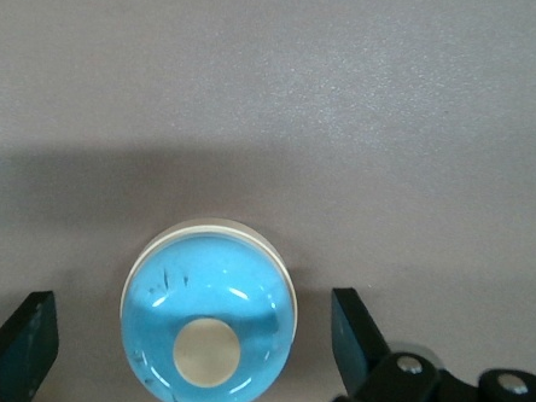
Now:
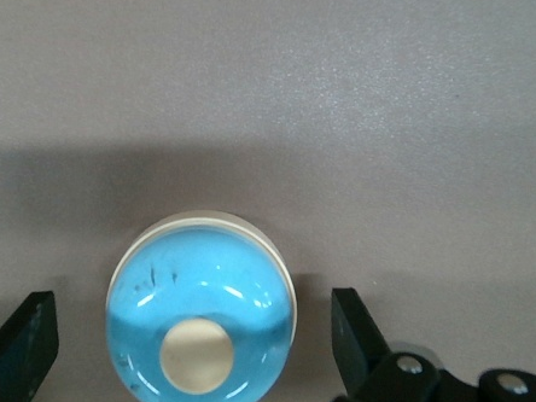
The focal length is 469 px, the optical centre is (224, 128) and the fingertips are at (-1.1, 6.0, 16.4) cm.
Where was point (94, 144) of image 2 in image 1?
[107, 154]
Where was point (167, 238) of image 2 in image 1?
[178, 244]
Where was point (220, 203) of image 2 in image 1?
[226, 211]
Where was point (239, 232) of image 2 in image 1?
[244, 239]
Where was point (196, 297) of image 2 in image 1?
[205, 299]
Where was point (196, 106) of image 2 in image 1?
[204, 121]
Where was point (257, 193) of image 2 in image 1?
[261, 202]
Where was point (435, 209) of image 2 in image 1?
[426, 217]
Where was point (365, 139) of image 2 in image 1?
[361, 152]
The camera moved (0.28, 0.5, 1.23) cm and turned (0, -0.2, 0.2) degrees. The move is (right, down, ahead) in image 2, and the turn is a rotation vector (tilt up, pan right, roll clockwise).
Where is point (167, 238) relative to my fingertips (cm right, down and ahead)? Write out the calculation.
In image 1: (178, 244)
Lens distortion: small
With the camera's turn undone = (178, 244) rotated by (0, 0.2, -0.2) degrees = (180, 244)
Disparity in x = 180 - 167 = 13 px
Pixels from centre = 180 - 224 = -44 px
Depth = (focal length * move right - pixels from centre * move ahead) / disparity = (469 * 0.28 - (-44) * 1.23) / 13 = (131.32 - (-54.12)) / 13 = 185.44 / 13 = 14.3 cm
Right of the camera = (x - centre x) * depth / focal length = (167 - 224) * 14.3 / 469 = -1.7 cm
Down from the camera = (y - centre y) * depth / focal length = (238 - 128) * 14.3 / 469 = 3.4 cm
From the fingertips = (right, down, depth) - fingertips = (-1.7, 3.4, 14.3) - (-1.1, 6.0, 16.4) = (-0.6, -2.6, -2.1) cm
Between the fingers? no
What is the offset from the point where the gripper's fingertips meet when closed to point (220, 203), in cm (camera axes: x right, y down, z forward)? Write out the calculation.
In image 1: (226, 211)
Lens distortion: small
With the camera's turn undone = (226, 211) rotated by (0, 0.2, -0.2) degrees = (228, 211)
Disparity in x = 228 - 220 = 8 px, too small to triangulate
Depth by eye: about 16.6 cm
Right of the camera = (x - centre x) * depth / focal length = (220 - 224) * 16.6 / 469 = -0.1 cm
Down from the camera = (y - centre y) * depth / focal length = (203 - 128) * 16.6 / 469 = 2.7 cm
From the fingertips = (right, down, depth) - fingertips = (-0.1, 2.7, 16.6) - (-1.1, 6.0, 16.4) = (1.0, -3.3, 0.2) cm
Between the fingers? no
